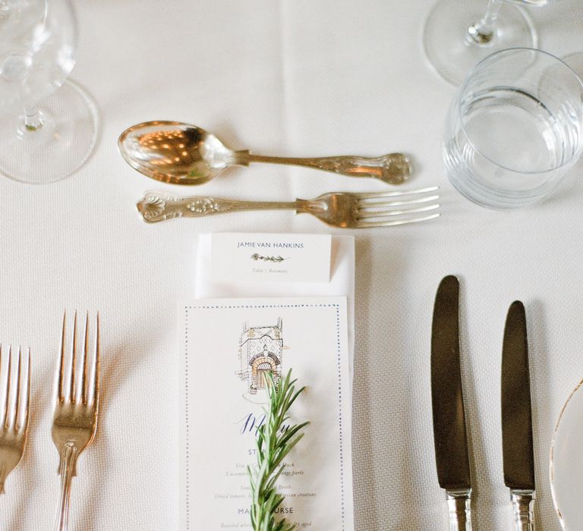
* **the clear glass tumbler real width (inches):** 3.2
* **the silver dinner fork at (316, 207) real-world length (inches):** 7.0
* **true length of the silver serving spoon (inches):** 6.8
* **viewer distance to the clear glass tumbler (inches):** 21.6
